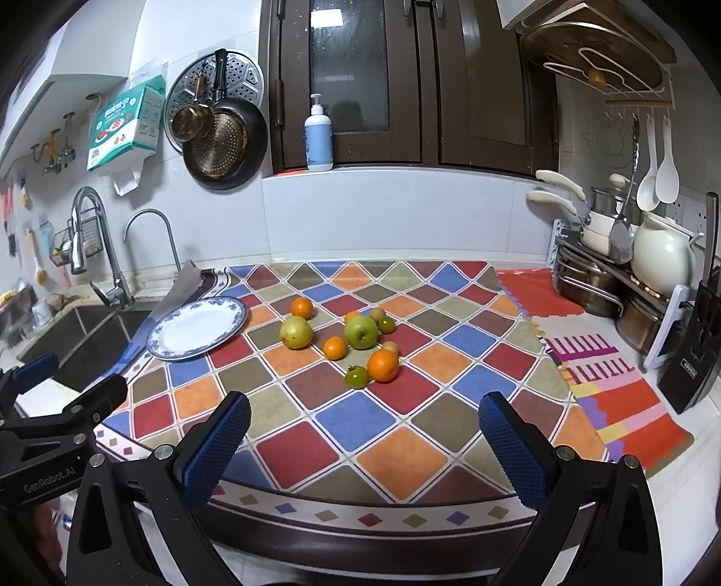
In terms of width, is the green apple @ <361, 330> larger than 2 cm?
yes
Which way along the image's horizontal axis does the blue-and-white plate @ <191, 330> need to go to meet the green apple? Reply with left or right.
right
